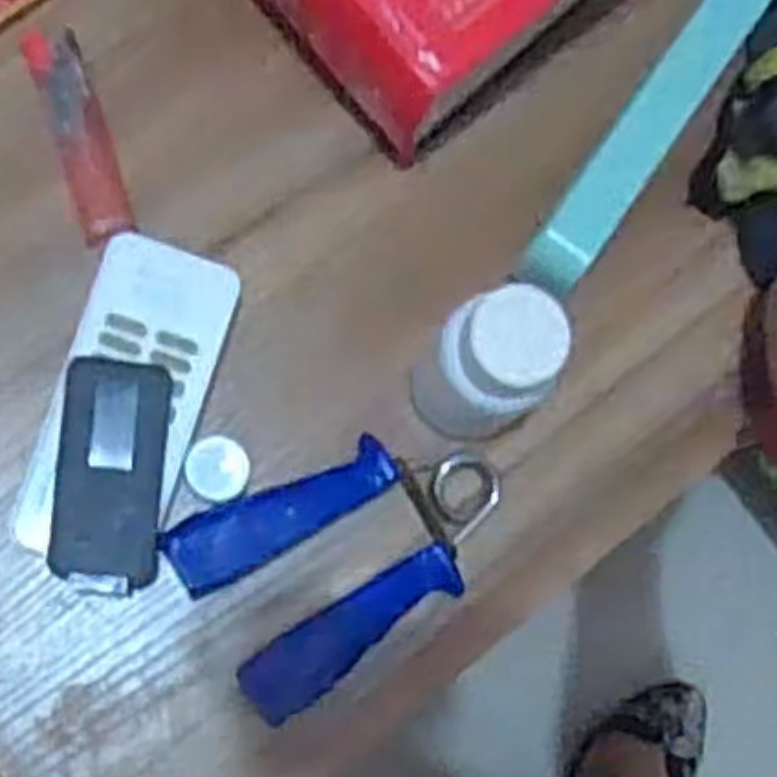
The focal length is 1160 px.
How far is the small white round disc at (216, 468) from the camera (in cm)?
47.1
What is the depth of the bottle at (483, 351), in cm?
44.5
